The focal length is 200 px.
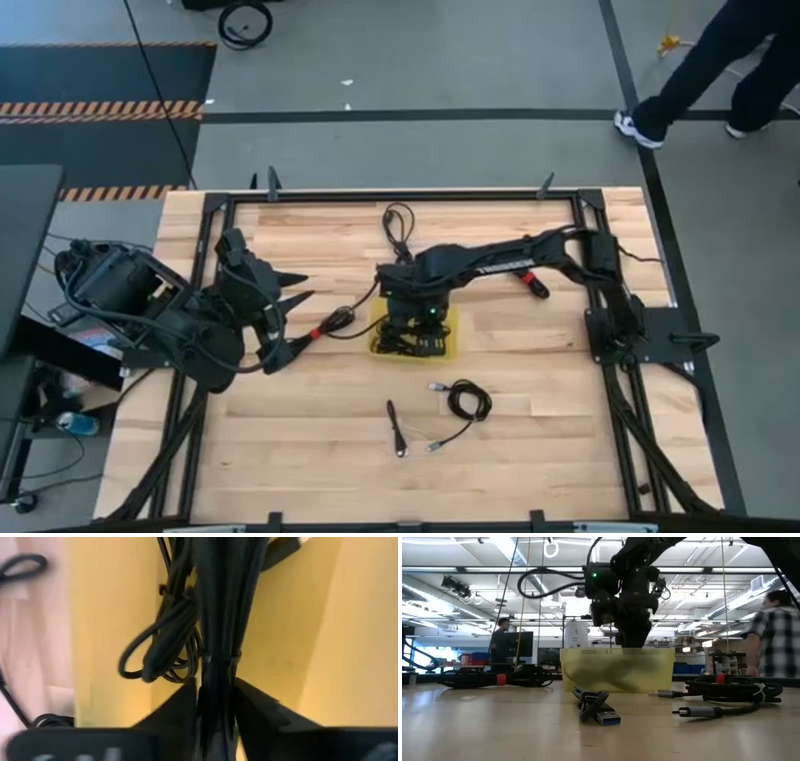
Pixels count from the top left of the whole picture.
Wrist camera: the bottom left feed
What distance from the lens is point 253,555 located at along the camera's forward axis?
7.8 centimetres

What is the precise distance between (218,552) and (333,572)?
0.080 m

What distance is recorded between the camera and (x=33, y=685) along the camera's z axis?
0.191m

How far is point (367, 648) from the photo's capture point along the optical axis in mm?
120

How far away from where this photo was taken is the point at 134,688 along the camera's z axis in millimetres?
164

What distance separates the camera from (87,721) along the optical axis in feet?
0.607

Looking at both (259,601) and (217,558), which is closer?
(217,558)

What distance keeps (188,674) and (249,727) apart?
0.066 m

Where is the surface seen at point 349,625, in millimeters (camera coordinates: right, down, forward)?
(90, -15, 119)

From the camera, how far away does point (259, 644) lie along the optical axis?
134mm

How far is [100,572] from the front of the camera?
0.149 meters

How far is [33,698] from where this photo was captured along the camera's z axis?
0.641ft

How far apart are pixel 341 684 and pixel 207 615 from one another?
0.339 ft

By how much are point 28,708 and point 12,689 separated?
0.079ft

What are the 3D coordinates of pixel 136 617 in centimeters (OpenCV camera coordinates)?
(-4.5, -2.5, 15.0)

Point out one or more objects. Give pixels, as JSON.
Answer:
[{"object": "bundled black USB-C cable", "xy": [217, 611]}]

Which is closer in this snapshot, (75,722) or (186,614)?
(186,614)

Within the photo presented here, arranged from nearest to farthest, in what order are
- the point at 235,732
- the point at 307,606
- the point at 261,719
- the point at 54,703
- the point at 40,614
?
the point at 261,719 → the point at 235,732 → the point at 307,606 → the point at 40,614 → the point at 54,703
